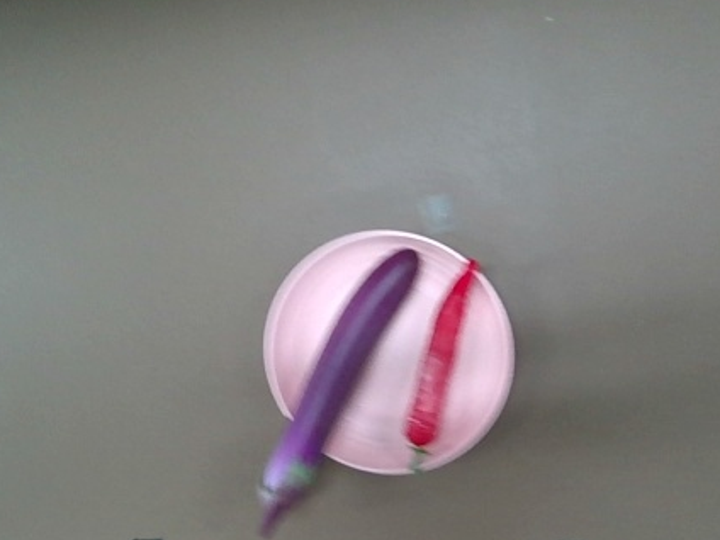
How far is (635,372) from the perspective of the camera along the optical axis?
20.27 inches

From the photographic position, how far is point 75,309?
591 mm

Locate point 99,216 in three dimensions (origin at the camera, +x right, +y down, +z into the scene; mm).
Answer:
(-222, -45, 582)

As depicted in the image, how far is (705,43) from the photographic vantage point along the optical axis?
0.494m

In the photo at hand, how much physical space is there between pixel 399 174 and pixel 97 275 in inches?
10.89

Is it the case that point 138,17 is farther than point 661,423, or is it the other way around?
point 138,17

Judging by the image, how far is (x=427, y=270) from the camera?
0.530m

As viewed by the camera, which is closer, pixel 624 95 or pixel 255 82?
pixel 624 95

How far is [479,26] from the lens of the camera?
52.1 cm

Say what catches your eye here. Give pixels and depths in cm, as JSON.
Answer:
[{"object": "eggplant", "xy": [348, 360], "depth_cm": 50.7}, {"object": "chili", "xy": [442, 362], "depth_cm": 51.3}, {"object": "plate", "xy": [495, 354], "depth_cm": 51.5}]

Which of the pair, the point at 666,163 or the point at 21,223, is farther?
the point at 21,223

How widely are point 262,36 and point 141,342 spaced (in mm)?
277

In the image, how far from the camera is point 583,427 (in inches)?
20.63

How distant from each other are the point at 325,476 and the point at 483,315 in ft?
0.645

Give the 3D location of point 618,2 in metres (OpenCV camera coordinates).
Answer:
(0.200, -0.205, 0.503)

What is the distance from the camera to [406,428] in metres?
0.517

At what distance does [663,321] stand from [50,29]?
0.562 metres

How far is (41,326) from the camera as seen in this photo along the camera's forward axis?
0.597m
